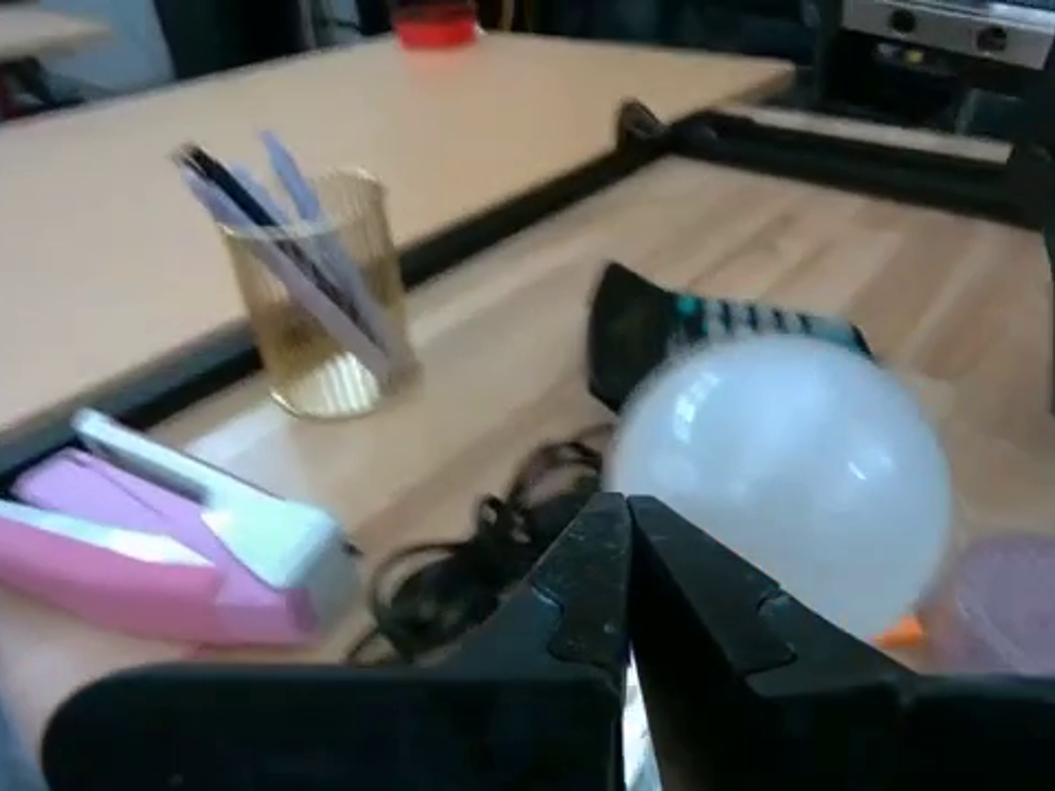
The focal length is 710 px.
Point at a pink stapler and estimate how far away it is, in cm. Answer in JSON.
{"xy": [176, 556], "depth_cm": 24.1}
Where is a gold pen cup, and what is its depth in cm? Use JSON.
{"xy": [324, 385], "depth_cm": 35.3}
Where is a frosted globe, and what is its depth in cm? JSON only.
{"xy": [774, 438], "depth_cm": 12.0}
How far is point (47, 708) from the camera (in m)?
0.233
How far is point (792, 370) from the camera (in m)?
0.128
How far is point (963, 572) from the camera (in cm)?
21.4
